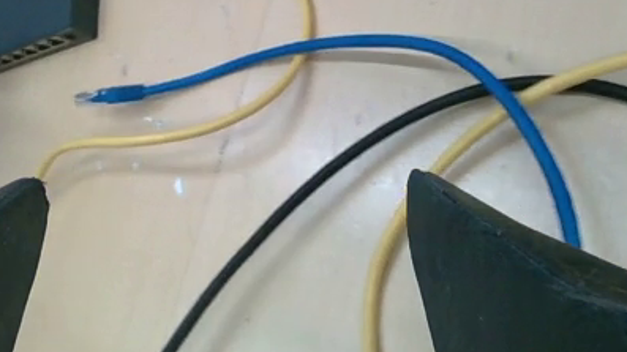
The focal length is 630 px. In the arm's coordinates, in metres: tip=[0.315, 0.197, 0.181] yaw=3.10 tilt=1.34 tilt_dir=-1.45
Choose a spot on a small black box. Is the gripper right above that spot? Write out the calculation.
Small black box: at (24, 2)
Spot straight below the gripper: (439, 271)
Error right in the image ≈ -0.268 m
Error up in the image ≈ 0.212 m
Image right, in the arm's axes = (cos(yaw), sin(yaw)) = (cos(3.10), sin(3.10)) = (-0.999, 0.042)
Image up, in the arm's axes = (-sin(yaw), cos(yaw)) = (-0.042, -0.999)
Move = error right · image right + error up · image up = -0.268 · (-0.999, 0.042) + 0.212 · (-0.042, -0.999) = (0.259, -0.223) m
Target = tip + move = (0.315, 0.197) + (0.259, -0.223) = (0.574, -0.026) m
Distance to move = √(0.259² + (-0.223)²) = 0.342 m
Lined up (within 0.02 m)? 0.342 ≥ 0.02, so no
